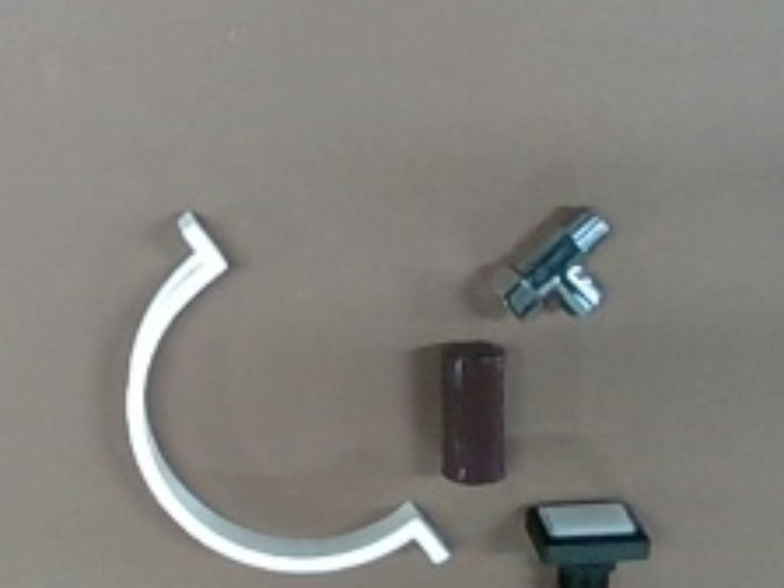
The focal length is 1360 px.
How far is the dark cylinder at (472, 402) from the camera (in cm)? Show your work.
True size ≈ 6.3 cm
Edge pixels: (471, 343), (475, 480)
Size in the image = √((475 − 471)² + (480 − 343)²) = 137 px
Distance from the camera = focal length × true size / size in the image = 1360 × 6.3 / 137 = 62.5 cm
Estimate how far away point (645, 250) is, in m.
0.634
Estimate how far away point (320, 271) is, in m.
0.628
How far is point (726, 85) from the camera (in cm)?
62.4
